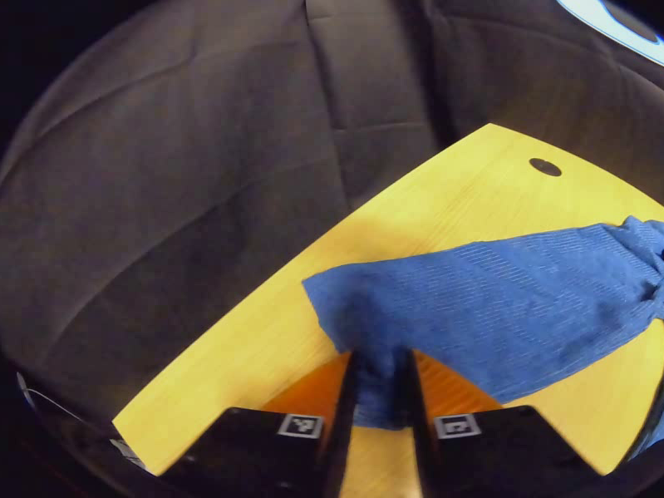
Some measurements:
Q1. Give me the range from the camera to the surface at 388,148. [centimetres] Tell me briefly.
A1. The distance between the lens and the surface at 388,148 is 54 centimetres.

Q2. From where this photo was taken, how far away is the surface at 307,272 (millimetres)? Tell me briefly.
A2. From the viewpoint of this photo, the surface at 307,272 is 198 millimetres away.

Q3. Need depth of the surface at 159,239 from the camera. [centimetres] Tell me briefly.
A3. The surface at 159,239 appears at a camera distance of 37 centimetres.

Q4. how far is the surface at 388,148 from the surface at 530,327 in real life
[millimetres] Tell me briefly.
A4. The surface at 530,327 and the surface at 388,148 sit about 513 millimetres from each other.

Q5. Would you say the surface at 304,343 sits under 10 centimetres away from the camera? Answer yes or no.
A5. no

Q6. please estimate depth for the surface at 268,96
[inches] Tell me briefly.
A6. The surface at 268,96 sits 14 inches from the camera.

